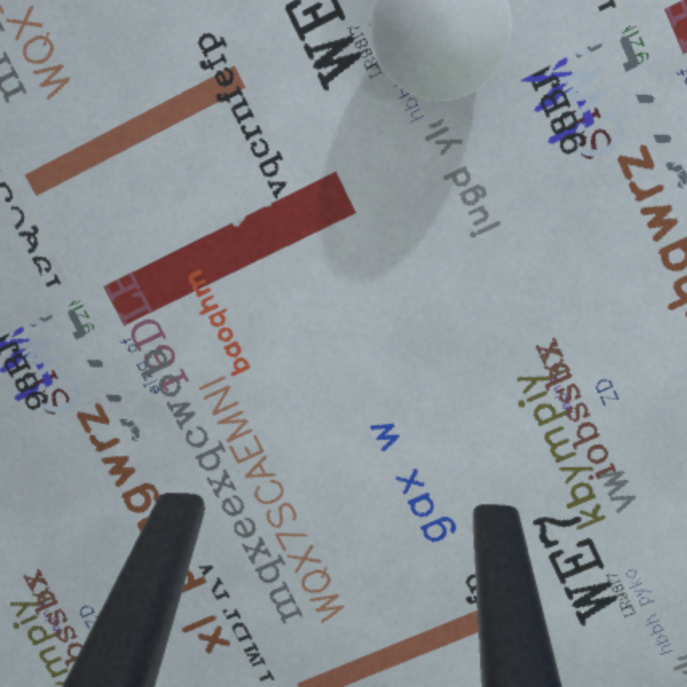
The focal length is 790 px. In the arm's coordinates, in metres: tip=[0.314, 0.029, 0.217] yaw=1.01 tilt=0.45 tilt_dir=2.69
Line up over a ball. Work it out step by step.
Ball: at (440, 26)
Spot straight below the gripper: (399, 334)
Offset right in the picture ≈ 0.010 m
Offset up in the picture ≈ 0.090 m
Picture right, in the arm's axes = (cos(yaw), sin(yaw)) = (cos(1.01), sin(1.01)) = (0.532, 0.847)
Picture up, in the arm's axes = (-sin(yaw), cos(yaw)) = (-0.847, 0.532)
Move = offset right × picture right + offset up × picture up = 0.010 × (0.532, 0.847) + 0.090 × (-0.847, 0.532) = (-0.071, 0.056) m
New position = tip + move = (0.314, 0.029) + (-0.071, 0.056) = (0.243, 0.085) m
Length of the move = √((-0.071)² + 0.056²) = 0.090 m
Already lined up (within 0.02 m)? 0.090 ≥ 0.02, so no
